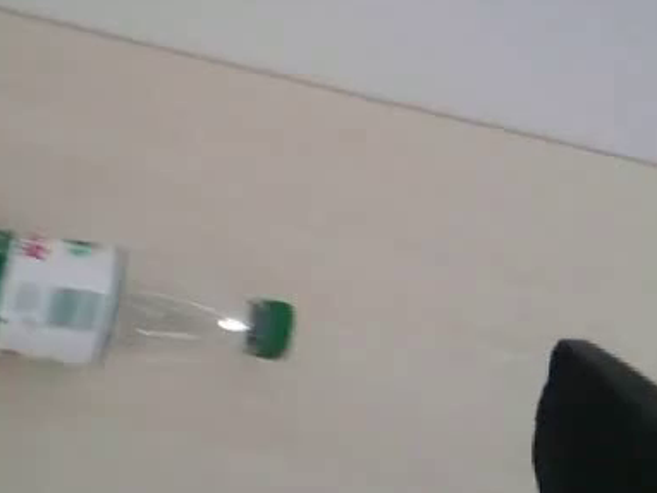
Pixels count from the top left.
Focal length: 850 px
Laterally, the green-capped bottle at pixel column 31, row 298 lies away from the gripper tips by 102 millimeters to the left.
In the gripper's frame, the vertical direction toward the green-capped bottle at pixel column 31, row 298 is down.
